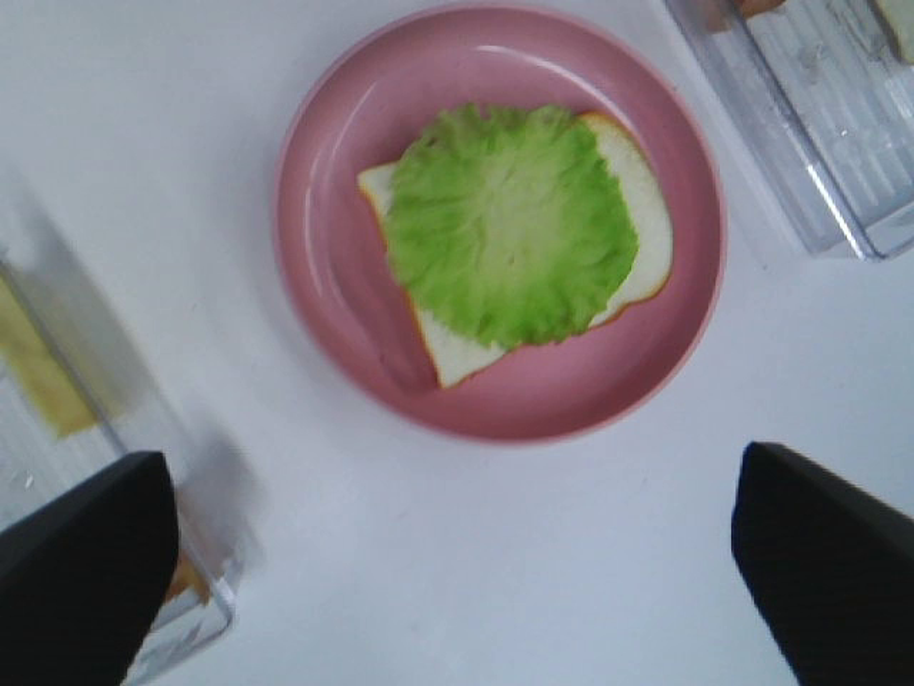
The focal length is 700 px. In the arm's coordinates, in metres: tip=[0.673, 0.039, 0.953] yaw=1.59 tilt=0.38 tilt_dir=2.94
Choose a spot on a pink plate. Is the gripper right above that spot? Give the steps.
Pink plate: pixel (452, 56)
Spot straight below the gripper: (404, 380)
Gap right in the picture: about 0.019 m
Gap up in the picture: about 0.153 m
Picture right, in the arm's axes = (cos(yaw), sin(yaw)) = (cos(1.59), sin(1.59)) = (-0.019, 1.000)
Picture up, in the arm's axes = (-sin(yaw), cos(yaw)) = (-1.000, -0.019)
Move = gap right * picture right + gap up * picture up = 0.019 * (-0.019, 1.000) + 0.153 * (-1.000, -0.019) = (-0.153, 0.016) m
Goal = tip + move = (0.673, 0.039) + (-0.153, 0.016) = (0.520, 0.055) m
Length of the move = sqrt((-0.153)^2 + 0.016^2) = 0.154 m
Lined up (within 0.02 m)? 0.154 >= 0.02, so no
